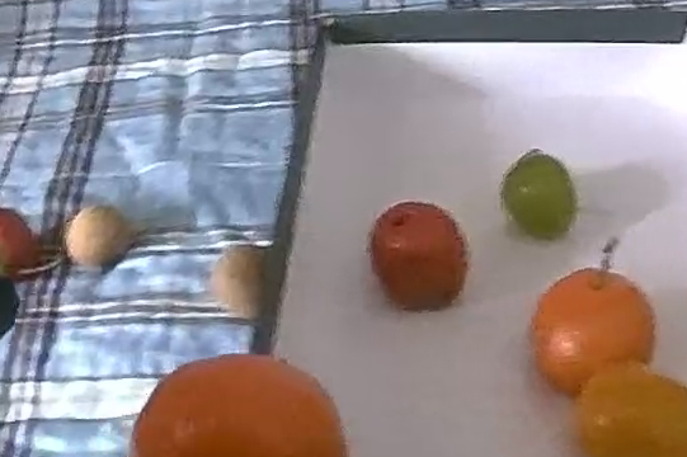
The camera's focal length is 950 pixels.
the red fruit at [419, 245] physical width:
32 mm
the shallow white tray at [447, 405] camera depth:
281 mm
